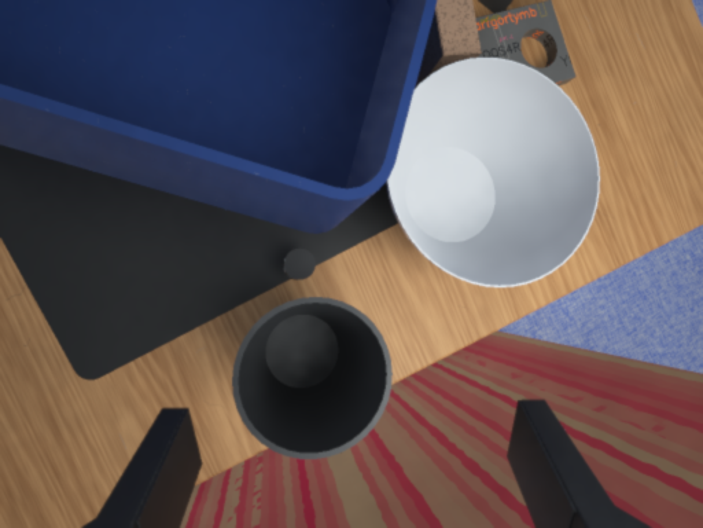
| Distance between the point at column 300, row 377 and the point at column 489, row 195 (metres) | 0.202 meters |
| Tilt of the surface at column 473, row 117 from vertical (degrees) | 29° |
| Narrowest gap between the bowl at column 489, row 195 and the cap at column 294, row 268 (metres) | 0.062 meters |
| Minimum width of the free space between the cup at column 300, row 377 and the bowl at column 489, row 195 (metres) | 0.054 meters |
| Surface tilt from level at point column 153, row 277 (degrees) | 0° |
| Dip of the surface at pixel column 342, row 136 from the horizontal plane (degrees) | 0° |
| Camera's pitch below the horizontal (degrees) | 79° |
